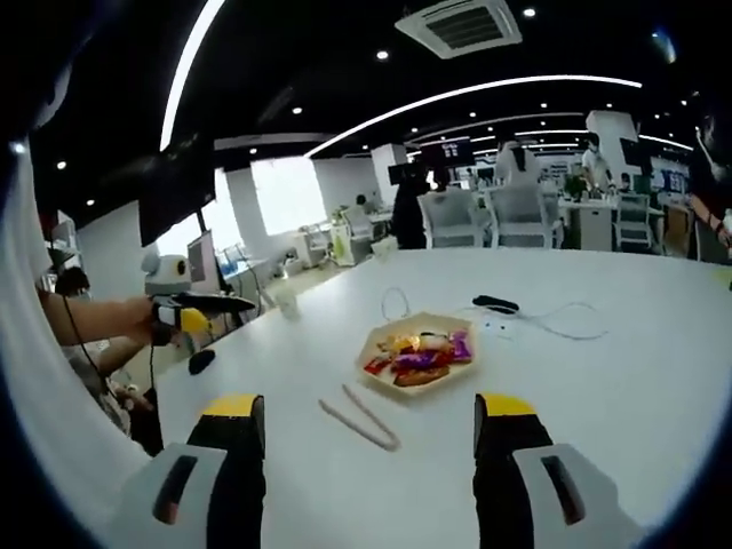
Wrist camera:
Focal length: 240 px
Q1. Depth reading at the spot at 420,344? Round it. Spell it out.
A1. Thirty-six centimetres.

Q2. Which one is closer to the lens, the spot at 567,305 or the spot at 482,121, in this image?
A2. The spot at 567,305.

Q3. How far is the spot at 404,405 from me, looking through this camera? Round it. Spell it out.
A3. Thirty-one centimetres.

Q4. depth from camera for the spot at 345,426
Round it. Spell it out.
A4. Twenty-nine centimetres.

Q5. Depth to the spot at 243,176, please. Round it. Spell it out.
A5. Four hundred eighteen centimetres.

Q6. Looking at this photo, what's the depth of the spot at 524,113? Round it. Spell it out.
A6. Three hundred thirty-nine centimetres.

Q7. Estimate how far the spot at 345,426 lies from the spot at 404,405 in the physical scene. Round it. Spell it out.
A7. Nine centimetres.

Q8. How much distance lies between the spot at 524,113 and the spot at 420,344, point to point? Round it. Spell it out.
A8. Five hundred eighty-one centimetres.

